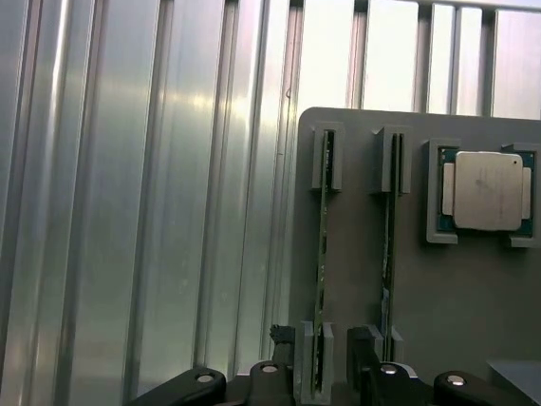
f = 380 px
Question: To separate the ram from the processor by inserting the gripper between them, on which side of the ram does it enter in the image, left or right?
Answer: Right

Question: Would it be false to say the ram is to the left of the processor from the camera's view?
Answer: No

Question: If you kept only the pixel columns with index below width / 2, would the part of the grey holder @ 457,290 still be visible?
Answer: No

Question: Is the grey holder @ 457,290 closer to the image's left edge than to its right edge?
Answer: No

